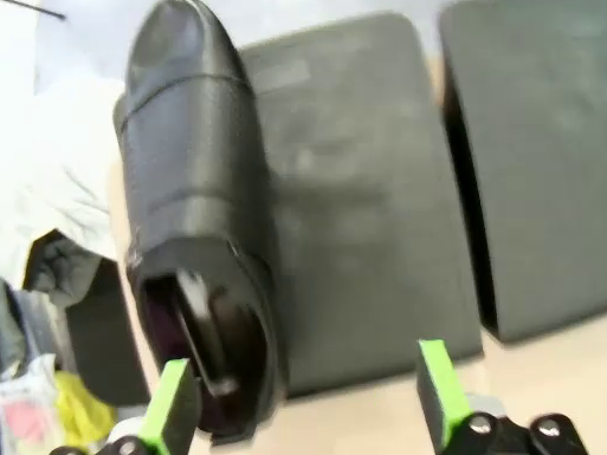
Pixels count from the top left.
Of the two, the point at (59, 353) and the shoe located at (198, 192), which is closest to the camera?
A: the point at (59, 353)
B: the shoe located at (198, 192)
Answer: B: the shoe located at (198, 192)
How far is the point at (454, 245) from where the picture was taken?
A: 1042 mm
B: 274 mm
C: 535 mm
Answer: B: 274 mm
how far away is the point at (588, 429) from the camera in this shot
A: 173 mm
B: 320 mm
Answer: B: 320 mm
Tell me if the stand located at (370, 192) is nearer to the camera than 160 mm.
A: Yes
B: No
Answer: B: No
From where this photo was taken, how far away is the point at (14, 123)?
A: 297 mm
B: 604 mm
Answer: B: 604 mm
